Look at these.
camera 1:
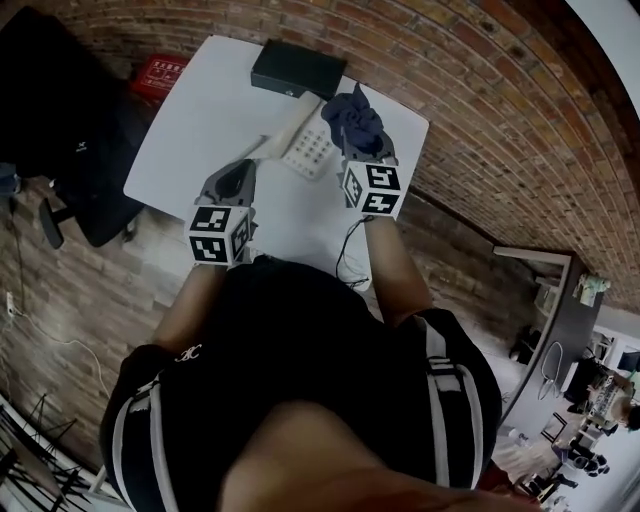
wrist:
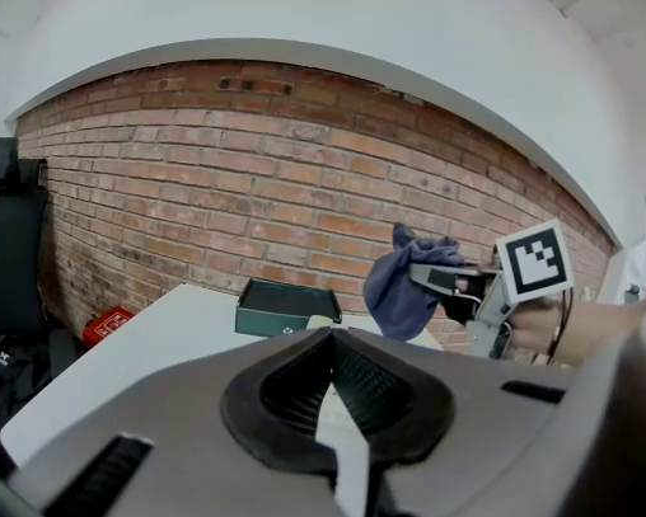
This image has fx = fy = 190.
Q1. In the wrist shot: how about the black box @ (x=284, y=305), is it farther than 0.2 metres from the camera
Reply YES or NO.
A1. YES

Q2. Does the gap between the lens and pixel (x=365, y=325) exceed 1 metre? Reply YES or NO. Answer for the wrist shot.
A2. NO

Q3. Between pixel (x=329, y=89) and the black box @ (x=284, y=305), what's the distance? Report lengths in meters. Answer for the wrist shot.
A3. approximately 0.601 metres

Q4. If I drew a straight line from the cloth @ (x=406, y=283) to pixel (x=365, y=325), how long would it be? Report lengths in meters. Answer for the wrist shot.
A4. approximately 0.355 metres

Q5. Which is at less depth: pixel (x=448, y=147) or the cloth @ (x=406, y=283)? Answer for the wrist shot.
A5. the cloth @ (x=406, y=283)

